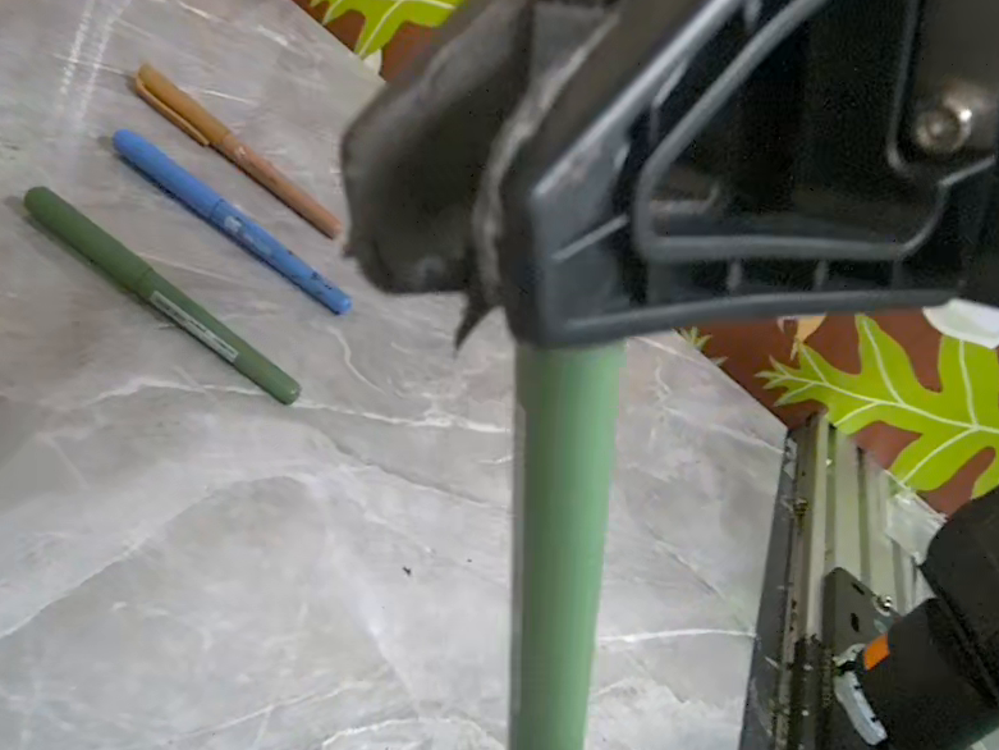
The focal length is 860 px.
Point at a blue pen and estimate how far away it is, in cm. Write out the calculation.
Location: (169, 177)
Endpoints: (115, 135), (349, 308)
Apparent span = √((349 - 115)² + (308 - 135)²) = 291 px
True span ≈ 13.9 cm
Distance from the camera = focal length × true span / apparent span = 860 × 13.9 / 291 = 41.1 cm
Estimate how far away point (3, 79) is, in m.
0.420
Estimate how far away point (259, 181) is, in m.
0.484
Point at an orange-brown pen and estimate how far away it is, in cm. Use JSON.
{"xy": [169, 101], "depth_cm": 47.7}
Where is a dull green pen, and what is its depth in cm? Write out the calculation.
Location: (50, 209)
Endpoints: (26, 193), (297, 397)
Apparent span = √((297 - 26)² + (397 - 193)²) = 339 px
True span ≈ 13.8 cm
Distance from the camera = focal length × true span / apparent span = 860 × 13.8 / 339 = 35.0 cm
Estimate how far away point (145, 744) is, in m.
0.252
